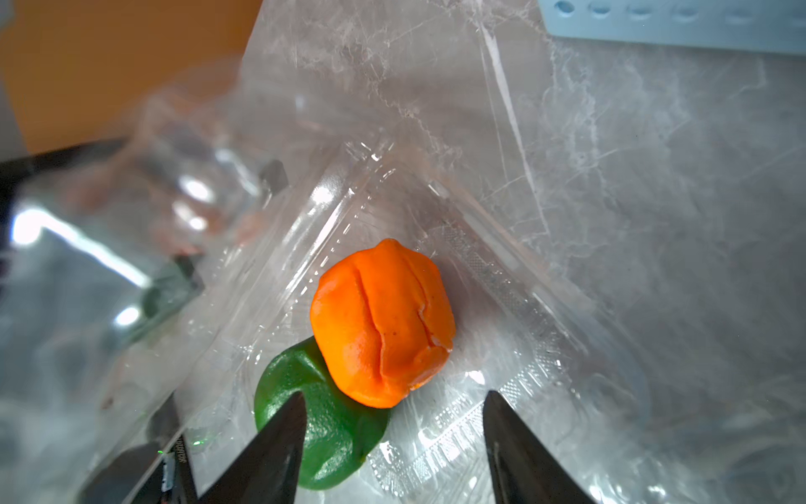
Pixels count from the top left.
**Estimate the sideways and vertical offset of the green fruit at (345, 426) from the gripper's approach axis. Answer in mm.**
You'd move 24 mm left and 42 mm down.

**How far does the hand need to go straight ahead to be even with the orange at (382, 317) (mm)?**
The orange at (382, 317) is 35 mm ahead.

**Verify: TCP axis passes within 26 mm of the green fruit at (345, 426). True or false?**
False

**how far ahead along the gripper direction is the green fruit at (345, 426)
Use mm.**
Around 22 mm to go.

